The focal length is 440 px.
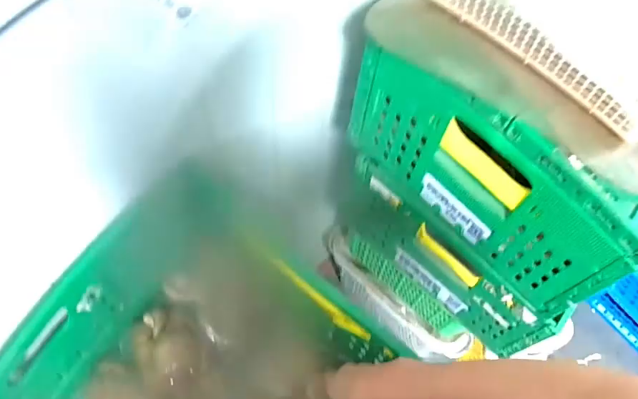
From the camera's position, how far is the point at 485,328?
688 millimetres

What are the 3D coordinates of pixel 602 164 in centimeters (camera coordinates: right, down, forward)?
(27.9, -4.4, 37.7)

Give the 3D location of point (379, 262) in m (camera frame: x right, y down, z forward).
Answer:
(0.144, 0.152, 1.045)

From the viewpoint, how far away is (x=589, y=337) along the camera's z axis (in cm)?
141.3

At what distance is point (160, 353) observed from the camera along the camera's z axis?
0.55 metres

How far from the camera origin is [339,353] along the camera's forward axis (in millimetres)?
566

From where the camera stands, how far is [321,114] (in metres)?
0.71

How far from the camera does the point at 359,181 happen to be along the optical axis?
69.1 centimetres

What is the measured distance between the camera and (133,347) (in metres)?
0.56

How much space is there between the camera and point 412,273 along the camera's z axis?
2.488ft

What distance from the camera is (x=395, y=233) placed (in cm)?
73.4

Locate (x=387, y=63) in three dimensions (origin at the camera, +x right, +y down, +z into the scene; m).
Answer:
(0.072, -0.159, 0.492)
